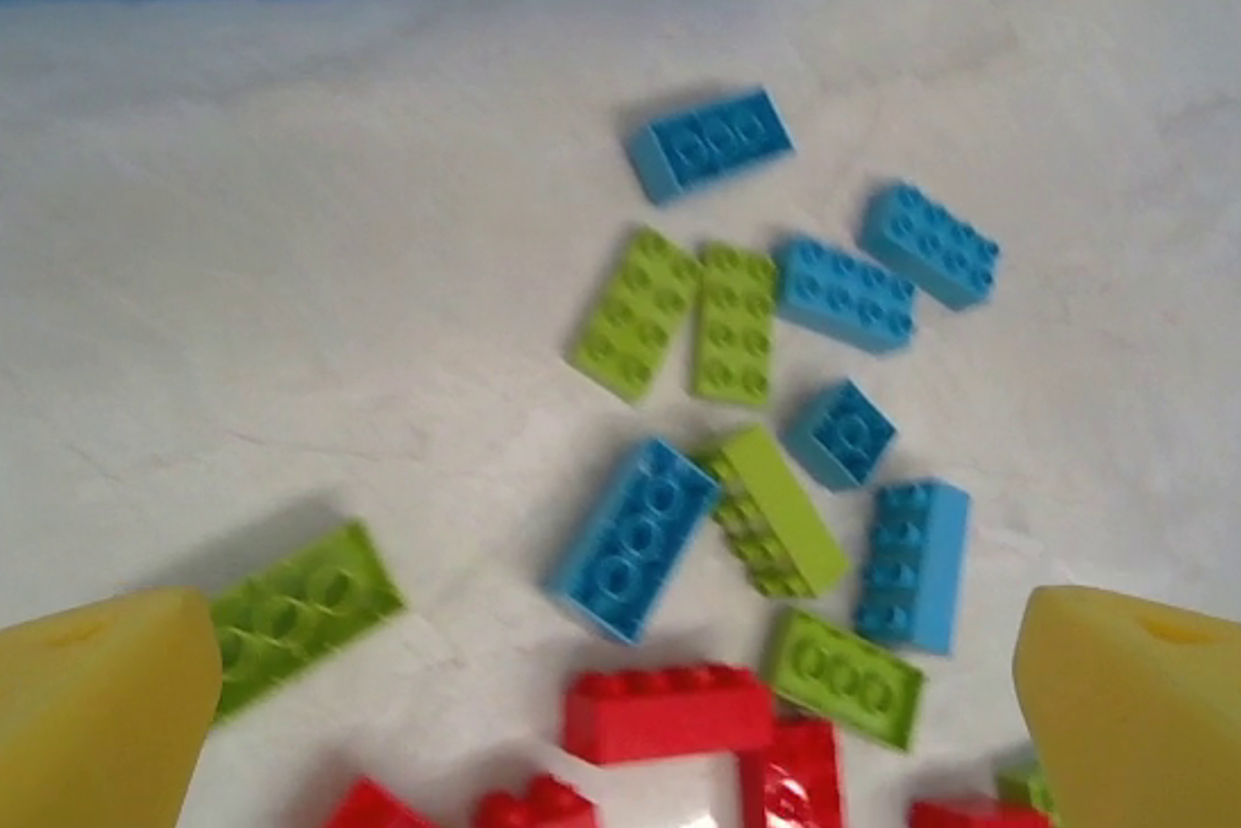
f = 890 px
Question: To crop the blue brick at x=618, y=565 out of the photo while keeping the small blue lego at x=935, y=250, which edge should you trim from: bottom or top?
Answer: bottom

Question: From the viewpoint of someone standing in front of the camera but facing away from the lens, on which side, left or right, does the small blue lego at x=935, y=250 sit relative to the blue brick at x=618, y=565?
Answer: right

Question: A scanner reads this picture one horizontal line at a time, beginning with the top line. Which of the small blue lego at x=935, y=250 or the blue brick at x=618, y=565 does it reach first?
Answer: the small blue lego

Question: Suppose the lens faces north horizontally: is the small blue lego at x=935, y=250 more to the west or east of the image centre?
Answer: east

